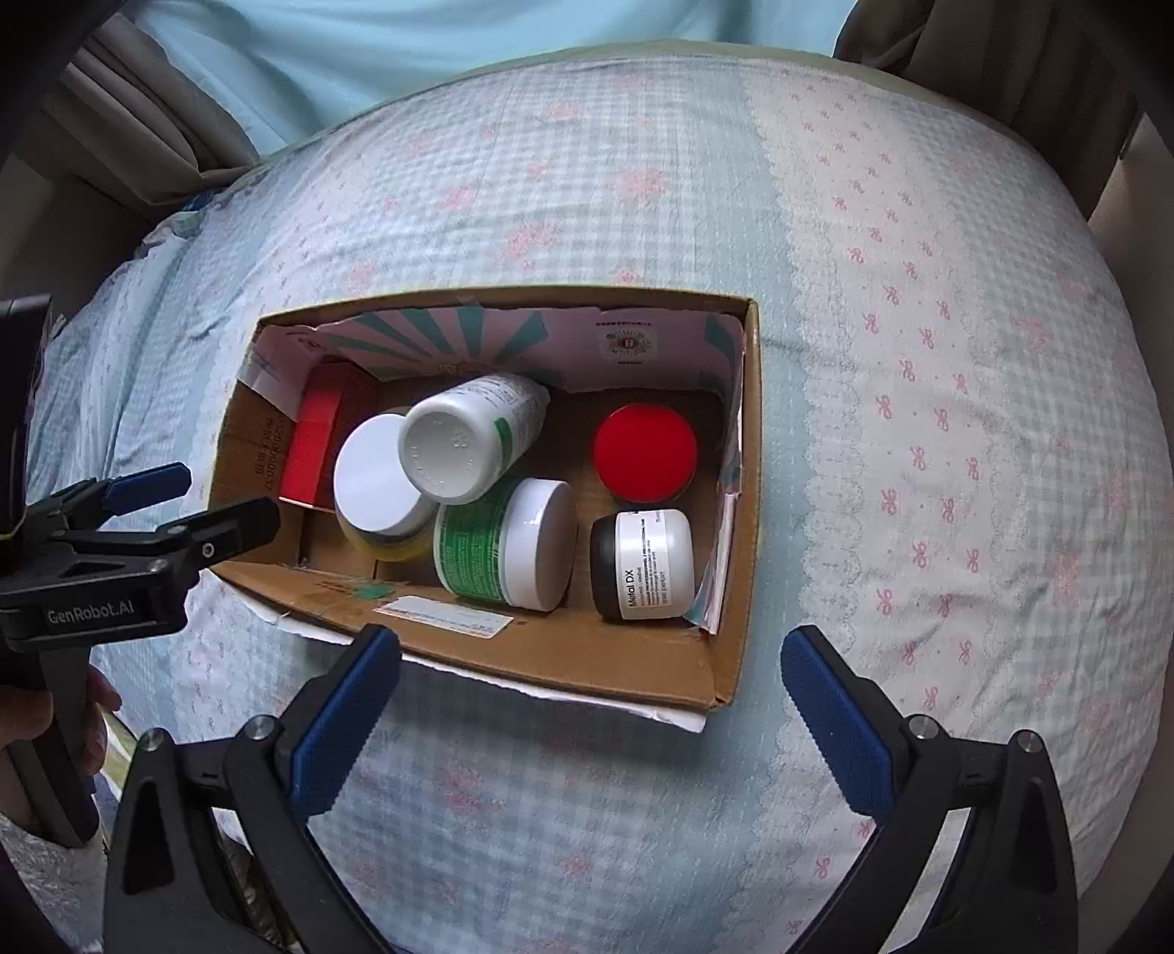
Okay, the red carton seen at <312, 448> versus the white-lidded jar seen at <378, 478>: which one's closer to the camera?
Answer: the white-lidded jar
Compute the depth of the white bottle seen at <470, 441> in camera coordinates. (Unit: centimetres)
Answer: 17.7 cm
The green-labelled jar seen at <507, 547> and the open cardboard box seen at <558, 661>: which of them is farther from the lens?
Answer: the green-labelled jar
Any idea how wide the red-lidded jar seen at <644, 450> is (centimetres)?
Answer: 5.3 cm
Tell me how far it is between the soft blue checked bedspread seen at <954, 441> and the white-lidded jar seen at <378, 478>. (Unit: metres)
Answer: 0.352 m
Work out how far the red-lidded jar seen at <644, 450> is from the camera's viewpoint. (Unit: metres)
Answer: 0.218 m
